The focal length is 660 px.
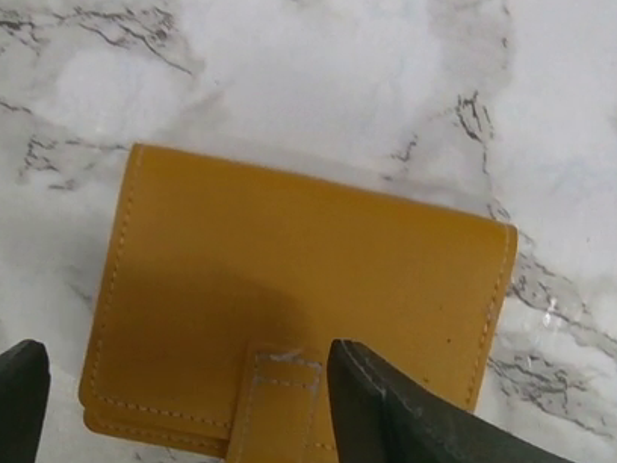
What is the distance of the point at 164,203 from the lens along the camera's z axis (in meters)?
0.16

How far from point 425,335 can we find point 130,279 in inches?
3.06

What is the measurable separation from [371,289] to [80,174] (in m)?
0.09

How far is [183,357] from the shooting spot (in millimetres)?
166

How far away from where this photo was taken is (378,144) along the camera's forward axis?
18.7cm

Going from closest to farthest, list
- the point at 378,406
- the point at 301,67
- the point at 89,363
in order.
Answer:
the point at 378,406 < the point at 89,363 < the point at 301,67

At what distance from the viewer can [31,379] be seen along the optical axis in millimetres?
123

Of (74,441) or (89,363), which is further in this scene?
(74,441)

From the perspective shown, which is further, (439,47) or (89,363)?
(439,47)

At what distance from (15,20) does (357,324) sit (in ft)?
0.41

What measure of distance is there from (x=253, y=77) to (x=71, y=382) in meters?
0.10

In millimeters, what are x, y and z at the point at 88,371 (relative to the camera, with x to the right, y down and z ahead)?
(-57, 36, 163)

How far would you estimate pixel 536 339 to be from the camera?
7.74 inches

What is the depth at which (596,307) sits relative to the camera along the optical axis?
0.649 ft

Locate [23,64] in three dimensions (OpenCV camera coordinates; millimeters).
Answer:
(-79, -46, 175)

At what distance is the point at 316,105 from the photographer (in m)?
0.18

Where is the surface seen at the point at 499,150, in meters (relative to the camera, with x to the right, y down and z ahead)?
(0.052, -0.022, 0.191)

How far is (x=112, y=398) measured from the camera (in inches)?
6.43

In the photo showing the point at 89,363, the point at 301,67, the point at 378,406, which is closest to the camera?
the point at 378,406

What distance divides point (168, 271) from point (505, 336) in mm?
99

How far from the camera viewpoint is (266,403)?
0.17 m

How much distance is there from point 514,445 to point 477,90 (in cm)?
12.1
